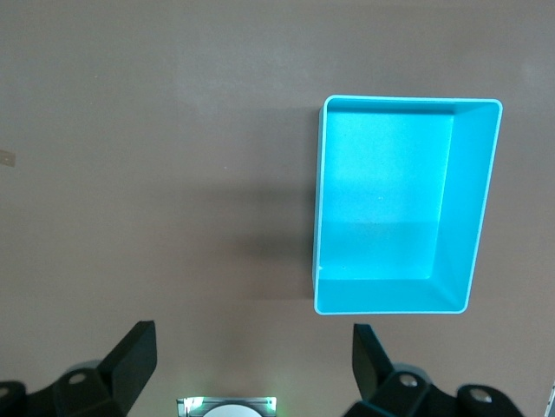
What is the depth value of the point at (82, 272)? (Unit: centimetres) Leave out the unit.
58.8
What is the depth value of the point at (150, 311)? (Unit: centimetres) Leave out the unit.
61.2
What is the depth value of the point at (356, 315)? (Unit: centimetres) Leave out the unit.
62.8
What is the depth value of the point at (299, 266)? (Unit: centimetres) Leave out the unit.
59.9
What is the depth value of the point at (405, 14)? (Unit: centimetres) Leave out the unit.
50.3
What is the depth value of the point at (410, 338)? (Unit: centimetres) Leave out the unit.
64.4
